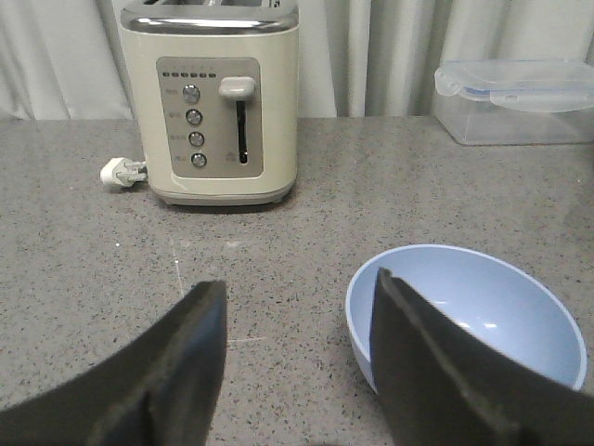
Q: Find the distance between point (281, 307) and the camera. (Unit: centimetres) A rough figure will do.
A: Roughly 35 cm from the viewpoint.
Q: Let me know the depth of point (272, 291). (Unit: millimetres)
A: Looks like 363 mm.
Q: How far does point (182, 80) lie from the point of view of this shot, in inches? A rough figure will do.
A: I'd estimate 15 in.
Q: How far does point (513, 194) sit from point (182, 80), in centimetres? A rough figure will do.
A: Looks like 36 cm.
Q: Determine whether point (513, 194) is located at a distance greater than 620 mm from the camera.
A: No
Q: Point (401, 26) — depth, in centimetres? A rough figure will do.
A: Around 63 cm.
